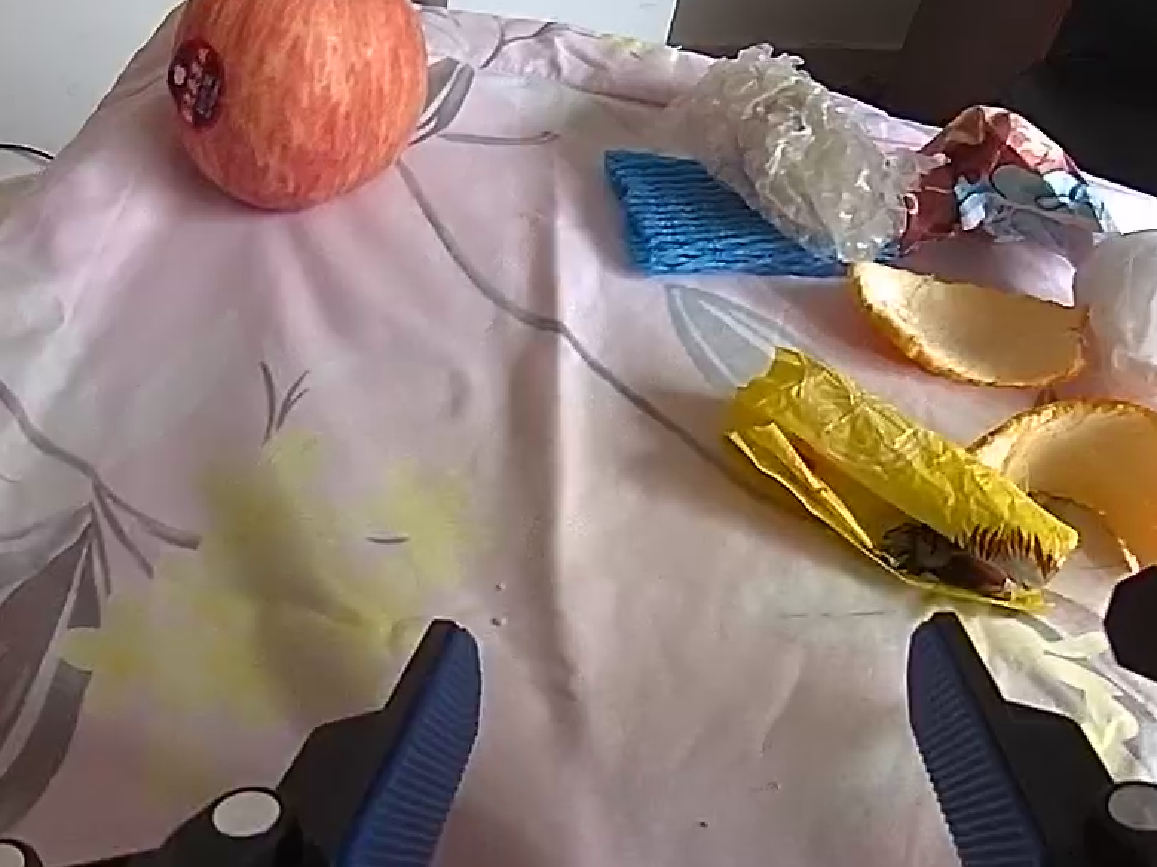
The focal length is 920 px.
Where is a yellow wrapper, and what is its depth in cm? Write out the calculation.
Position in the image: (851, 459)
Endpoints: (740, 389), (1041, 584)
Apparent span = sqrt((1041 - 740)^2 + (584 - 389)^2) = 359 px
Physical span ≈ 8.8 cm
Depth = focal length * physical span / apparent span = 920 * 8.8 / 359 = 22.6 cm
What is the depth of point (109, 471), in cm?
18.1
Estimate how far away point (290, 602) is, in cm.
17.1
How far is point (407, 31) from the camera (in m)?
0.243
